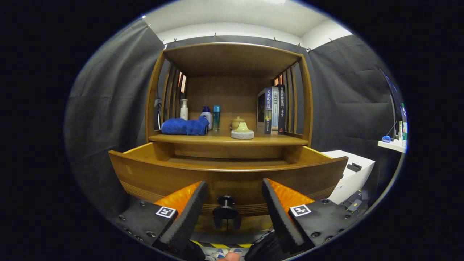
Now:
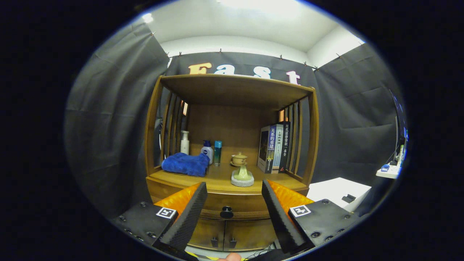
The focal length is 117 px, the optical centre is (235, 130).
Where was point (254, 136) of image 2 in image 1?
[251, 102]
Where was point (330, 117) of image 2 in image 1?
[326, 93]
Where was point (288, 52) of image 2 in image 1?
[282, 35]
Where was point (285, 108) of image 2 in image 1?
[279, 76]
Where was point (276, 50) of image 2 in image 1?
[270, 34]
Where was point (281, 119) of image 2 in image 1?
[276, 84]
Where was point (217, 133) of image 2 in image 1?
[215, 101]
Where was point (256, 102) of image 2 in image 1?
[251, 69]
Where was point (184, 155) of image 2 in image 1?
[184, 119]
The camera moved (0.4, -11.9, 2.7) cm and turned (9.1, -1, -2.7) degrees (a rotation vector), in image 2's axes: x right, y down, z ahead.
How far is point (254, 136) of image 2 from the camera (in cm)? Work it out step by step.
Match in image 1: (251, 102)
Lens distortion: too large to triangulate
Depth by eye ≈ 70.1 cm
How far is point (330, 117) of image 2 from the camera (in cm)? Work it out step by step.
Match in image 1: (326, 93)
Lens distortion: too large to triangulate
Depth by eye ≈ 101.3 cm
